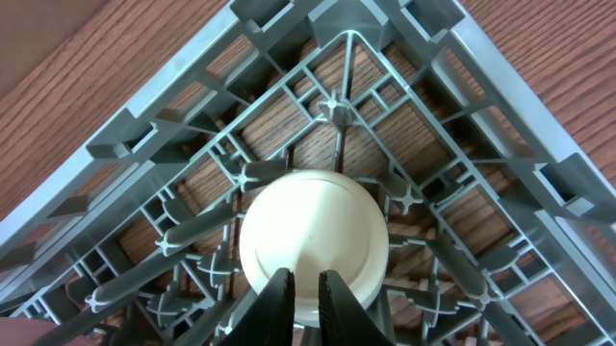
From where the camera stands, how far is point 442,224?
0.204m

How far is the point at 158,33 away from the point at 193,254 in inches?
7.00

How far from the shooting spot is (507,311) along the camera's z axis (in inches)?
7.89

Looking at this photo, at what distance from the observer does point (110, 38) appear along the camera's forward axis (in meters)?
0.256

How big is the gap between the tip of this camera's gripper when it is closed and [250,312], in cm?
3.2

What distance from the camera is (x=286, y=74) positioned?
0.693 ft

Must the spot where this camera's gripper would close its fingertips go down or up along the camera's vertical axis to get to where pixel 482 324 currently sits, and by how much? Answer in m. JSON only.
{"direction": "down", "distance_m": 0.066}

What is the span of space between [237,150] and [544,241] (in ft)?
0.666

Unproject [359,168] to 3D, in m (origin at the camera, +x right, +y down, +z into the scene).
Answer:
(0.039, -0.002, 0.227)

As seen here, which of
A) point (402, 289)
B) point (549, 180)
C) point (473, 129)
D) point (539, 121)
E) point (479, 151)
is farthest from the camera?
point (402, 289)

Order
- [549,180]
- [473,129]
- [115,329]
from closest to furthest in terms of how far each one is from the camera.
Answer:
[549,180] < [473,129] < [115,329]

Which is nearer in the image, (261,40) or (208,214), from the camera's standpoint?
(261,40)

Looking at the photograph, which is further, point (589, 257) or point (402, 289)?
point (402, 289)

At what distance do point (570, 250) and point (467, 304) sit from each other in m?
0.073

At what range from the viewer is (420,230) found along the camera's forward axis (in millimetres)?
223

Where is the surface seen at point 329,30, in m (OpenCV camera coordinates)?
(0.015, -0.088, 0.193)

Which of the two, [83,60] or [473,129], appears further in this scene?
[83,60]

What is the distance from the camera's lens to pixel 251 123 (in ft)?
0.784

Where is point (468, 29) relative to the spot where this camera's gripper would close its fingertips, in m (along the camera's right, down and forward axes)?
(0.063, -0.090, 0.024)

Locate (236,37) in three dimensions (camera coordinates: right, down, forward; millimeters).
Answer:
(-32, -62, 142)

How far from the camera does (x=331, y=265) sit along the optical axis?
107 mm

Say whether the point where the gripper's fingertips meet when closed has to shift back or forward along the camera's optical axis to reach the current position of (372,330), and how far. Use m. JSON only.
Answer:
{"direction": "back", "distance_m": 0.036}

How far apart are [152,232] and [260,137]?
0.120 meters

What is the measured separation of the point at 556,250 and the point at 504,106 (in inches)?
4.04

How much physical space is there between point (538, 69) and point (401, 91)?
9.4 cm

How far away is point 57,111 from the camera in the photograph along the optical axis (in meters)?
0.267

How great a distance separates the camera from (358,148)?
0.741 ft
